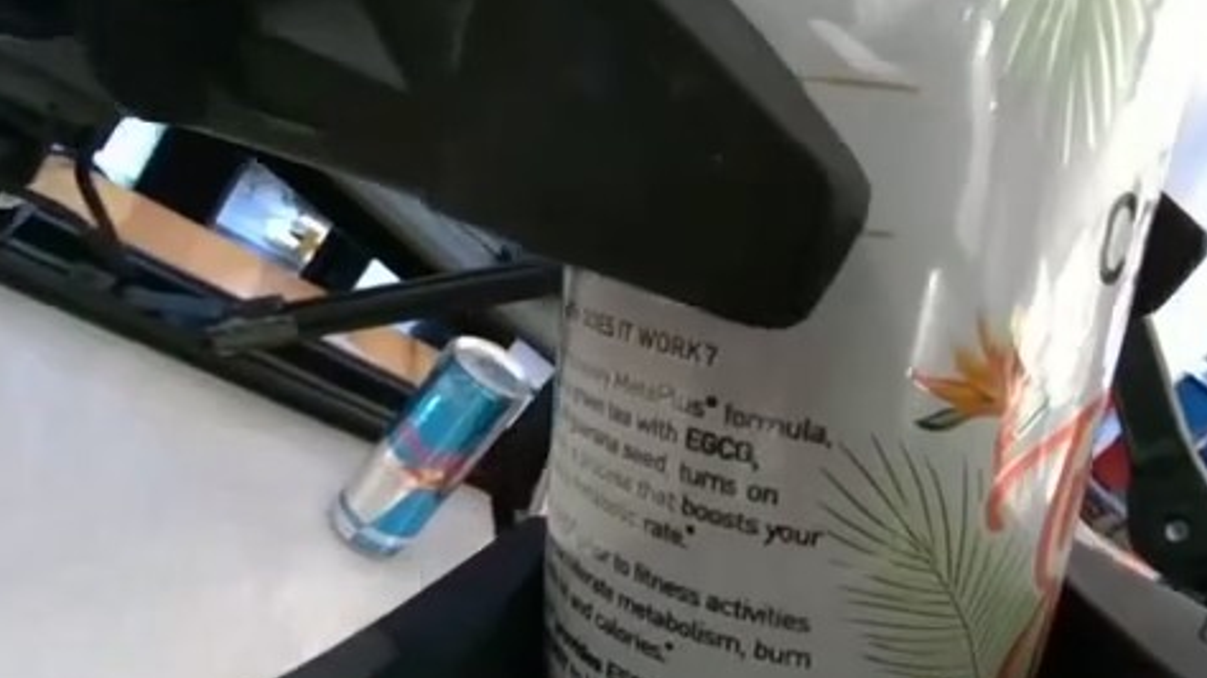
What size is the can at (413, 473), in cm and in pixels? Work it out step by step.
Actual span ≈ 14.3 cm
Edges: (358, 550), (503, 353)
Span in pixels = √((503 − 358)² + (550 − 353)²) = 245 px
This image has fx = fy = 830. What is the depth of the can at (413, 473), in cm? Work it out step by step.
Depth = focal length × actual span ÷ span in pixels = 830 × 14.3 ÷ 245 = 48.4 cm
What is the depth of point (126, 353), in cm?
47.1
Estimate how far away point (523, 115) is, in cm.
6.6
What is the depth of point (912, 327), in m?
0.063
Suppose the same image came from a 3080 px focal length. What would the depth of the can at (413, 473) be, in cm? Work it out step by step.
Depth = focal length × actual span ÷ span in pixels = 3080 × 14.3 ÷ 245 = 179.8 cm
